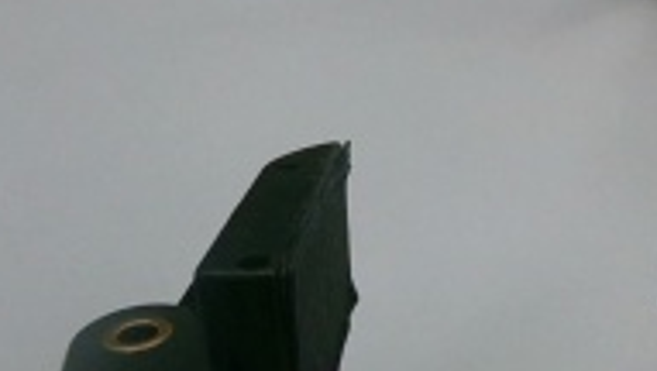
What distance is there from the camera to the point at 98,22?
1.155 ft

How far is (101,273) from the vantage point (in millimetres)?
251

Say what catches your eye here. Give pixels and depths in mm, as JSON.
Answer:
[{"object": "white tabletop", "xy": [77, 118], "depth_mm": 305}]

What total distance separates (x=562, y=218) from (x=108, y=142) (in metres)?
0.17

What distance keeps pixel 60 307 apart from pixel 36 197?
0.05 m

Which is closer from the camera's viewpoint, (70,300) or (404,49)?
(70,300)

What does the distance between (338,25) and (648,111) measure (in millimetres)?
151

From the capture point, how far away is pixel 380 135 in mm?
305

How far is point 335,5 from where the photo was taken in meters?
0.38

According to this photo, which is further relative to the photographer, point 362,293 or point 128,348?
point 362,293

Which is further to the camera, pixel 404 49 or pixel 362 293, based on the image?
pixel 404 49

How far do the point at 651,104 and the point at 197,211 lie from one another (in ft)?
0.69

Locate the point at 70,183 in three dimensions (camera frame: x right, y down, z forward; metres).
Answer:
(-0.087, 0.000, 0.279)

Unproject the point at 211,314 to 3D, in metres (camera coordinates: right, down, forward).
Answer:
(-0.012, 0.014, 0.082)

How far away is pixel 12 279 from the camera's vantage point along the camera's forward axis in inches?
9.75

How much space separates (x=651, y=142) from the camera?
0.31 metres

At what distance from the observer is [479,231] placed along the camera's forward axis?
269mm

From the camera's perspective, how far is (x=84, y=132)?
300 mm
